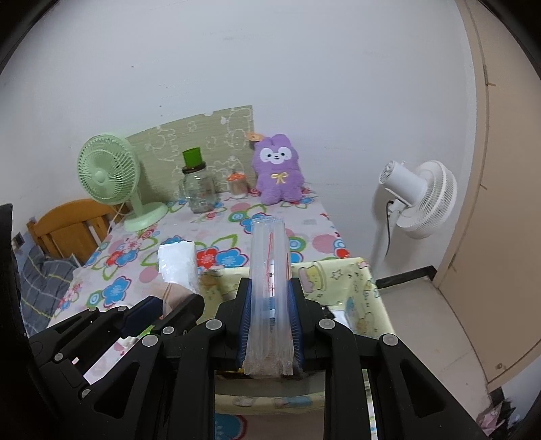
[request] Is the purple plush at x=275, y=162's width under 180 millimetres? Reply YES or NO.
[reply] YES
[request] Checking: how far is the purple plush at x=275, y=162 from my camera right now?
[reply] The depth is 0.562 metres.
